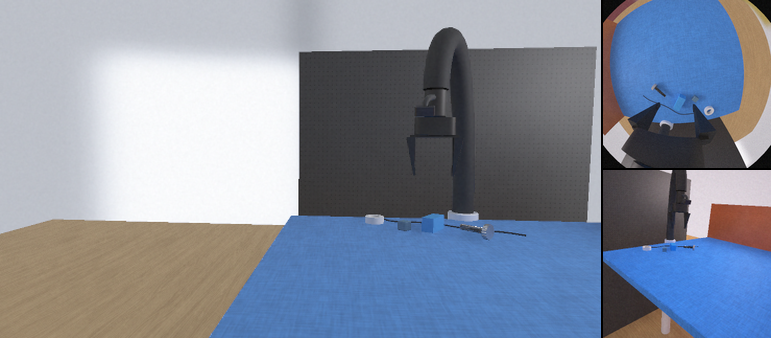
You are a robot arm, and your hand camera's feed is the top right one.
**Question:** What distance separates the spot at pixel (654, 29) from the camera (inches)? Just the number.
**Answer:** 9.4

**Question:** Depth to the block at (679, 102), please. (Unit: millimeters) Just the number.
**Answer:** 286

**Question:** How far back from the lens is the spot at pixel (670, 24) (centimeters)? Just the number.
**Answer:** 23.4

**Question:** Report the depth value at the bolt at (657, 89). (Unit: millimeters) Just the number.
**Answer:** 289

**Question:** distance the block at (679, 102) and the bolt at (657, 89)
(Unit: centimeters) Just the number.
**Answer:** 12.1

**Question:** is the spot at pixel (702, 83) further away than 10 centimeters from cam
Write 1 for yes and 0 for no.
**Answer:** 1

